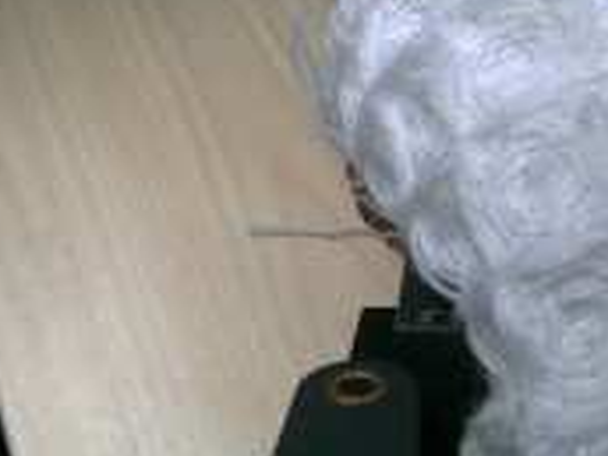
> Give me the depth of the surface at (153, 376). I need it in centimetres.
approx. 16.4 centimetres
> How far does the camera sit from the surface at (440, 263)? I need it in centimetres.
approx. 7.5 centimetres
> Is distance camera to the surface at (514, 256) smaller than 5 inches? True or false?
true
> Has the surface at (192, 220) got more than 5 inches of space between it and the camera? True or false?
true
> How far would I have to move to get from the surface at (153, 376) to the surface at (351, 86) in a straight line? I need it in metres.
approx. 0.103 metres
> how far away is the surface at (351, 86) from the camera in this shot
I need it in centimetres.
approx. 7.6 centimetres
